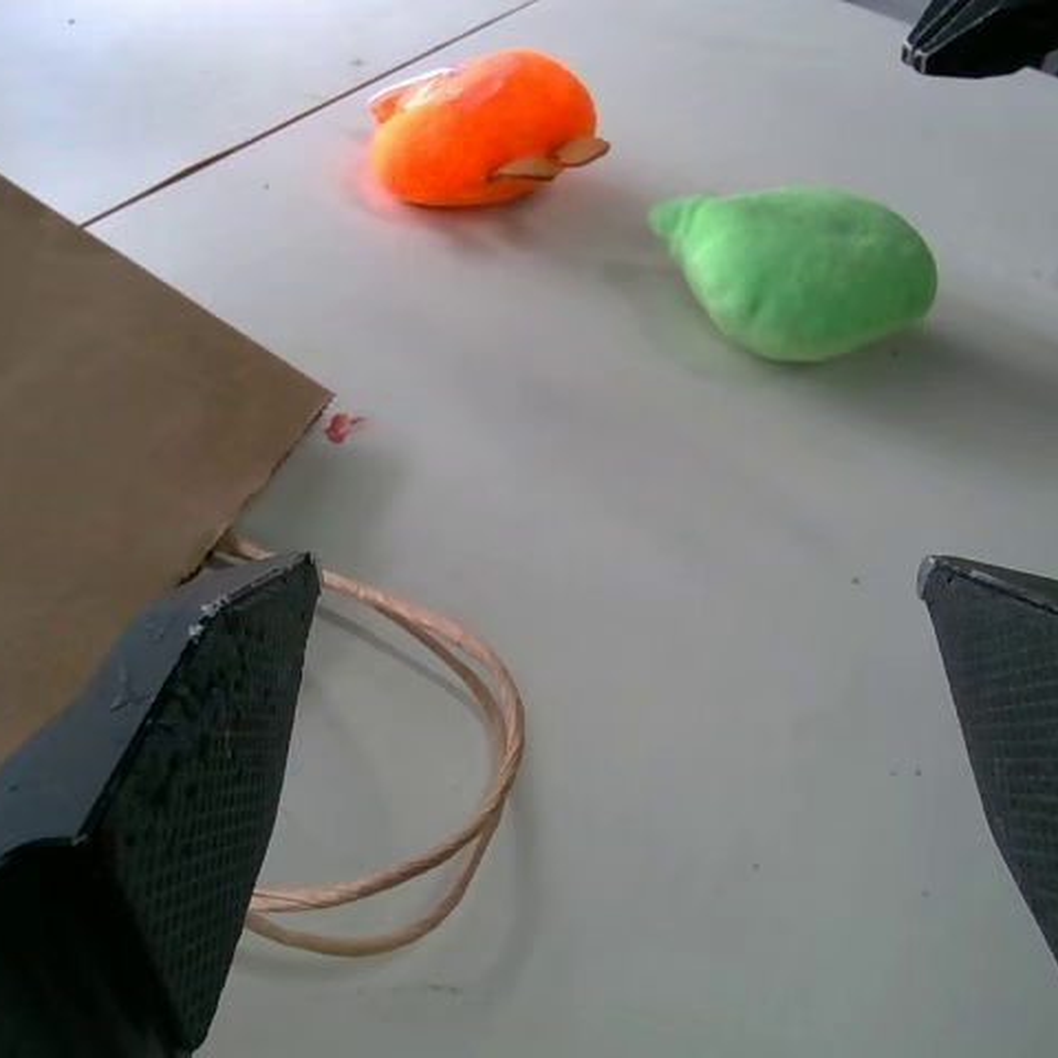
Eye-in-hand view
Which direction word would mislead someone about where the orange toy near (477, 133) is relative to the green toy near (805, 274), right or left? Right.
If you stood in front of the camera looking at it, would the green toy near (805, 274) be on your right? No.
